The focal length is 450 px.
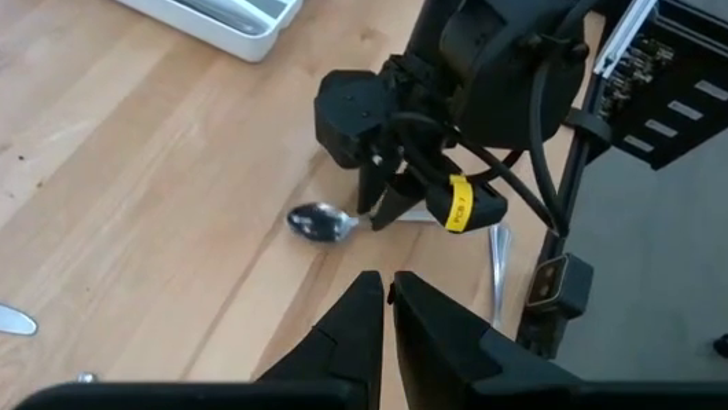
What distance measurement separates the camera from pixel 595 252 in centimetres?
133.0

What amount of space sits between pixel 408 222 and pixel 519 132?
17.4 cm

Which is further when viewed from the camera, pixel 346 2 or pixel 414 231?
pixel 346 2

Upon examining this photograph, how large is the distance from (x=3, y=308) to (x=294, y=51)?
1.152 ft

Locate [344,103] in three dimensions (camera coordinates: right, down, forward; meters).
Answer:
(-0.015, -0.073, 0.327)

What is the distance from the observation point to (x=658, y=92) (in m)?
0.63

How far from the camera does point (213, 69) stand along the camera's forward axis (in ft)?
1.47

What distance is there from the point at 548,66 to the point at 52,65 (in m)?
0.44

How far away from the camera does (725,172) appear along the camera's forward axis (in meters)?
1.58

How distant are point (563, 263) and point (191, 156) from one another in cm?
33.5

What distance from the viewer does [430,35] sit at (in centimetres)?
29.1

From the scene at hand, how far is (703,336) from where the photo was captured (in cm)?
127.8

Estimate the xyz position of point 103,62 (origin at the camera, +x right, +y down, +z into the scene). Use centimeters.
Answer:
(-25.6, -14.0, 42.5)

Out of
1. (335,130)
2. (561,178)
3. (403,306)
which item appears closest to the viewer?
(403,306)

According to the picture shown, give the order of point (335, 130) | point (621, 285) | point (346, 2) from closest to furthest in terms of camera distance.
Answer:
point (335, 130), point (346, 2), point (621, 285)

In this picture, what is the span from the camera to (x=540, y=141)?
251 mm

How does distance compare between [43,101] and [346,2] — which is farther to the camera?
[346,2]

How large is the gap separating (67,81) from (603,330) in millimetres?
1316

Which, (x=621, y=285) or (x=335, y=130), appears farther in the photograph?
(x=621, y=285)

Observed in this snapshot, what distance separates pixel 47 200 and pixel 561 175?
0.49 meters

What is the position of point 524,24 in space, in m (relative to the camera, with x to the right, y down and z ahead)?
(0.083, -0.094, 0.238)

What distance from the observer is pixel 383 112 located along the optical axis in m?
0.32

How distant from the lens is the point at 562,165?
48.4cm
